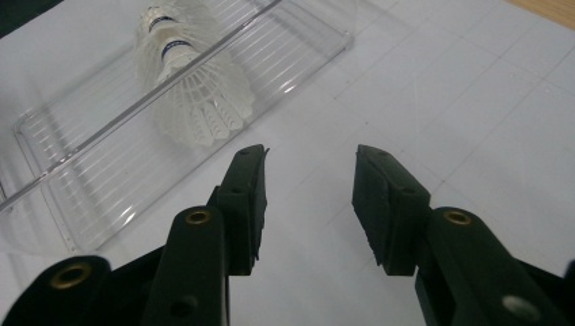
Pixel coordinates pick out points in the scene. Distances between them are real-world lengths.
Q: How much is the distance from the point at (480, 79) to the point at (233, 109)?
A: ~0.173 m
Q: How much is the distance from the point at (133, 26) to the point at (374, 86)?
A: ~0.233 m
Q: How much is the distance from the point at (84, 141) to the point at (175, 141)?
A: ~0.076 m
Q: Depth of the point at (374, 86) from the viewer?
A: ~0.211 m
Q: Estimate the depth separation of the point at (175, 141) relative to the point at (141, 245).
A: ~0.028 m
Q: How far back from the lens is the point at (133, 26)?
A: ~0.280 m
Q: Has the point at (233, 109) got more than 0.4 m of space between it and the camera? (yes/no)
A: No
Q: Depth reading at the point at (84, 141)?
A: ~0.227 m
